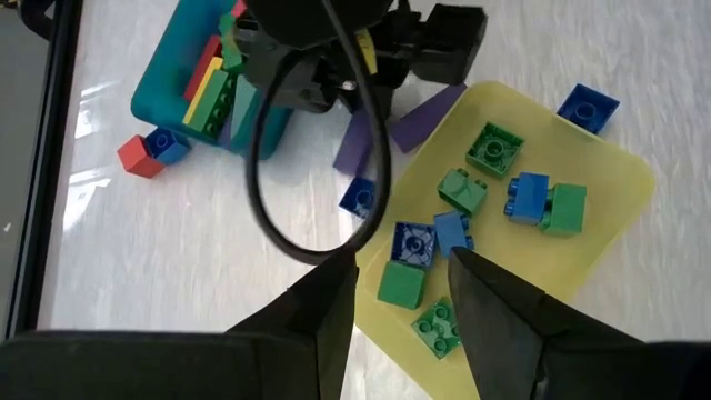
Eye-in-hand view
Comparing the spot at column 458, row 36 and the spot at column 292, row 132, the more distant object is the spot at column 292, row 132.
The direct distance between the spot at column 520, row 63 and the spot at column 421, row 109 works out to 0.095 m.
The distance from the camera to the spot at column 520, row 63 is 0.308 m.
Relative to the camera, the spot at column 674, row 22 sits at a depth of 0.282 m.
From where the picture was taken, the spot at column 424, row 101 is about 0.307 m away.
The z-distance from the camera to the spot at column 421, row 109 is 0.307 m.
